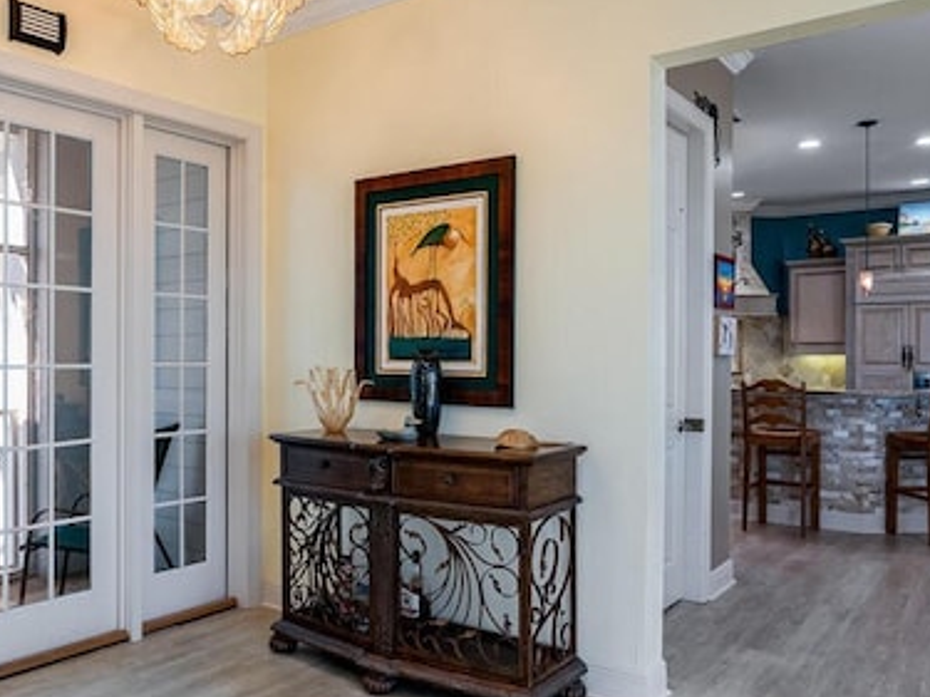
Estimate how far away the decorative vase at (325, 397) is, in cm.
376.4
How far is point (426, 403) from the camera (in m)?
3.473
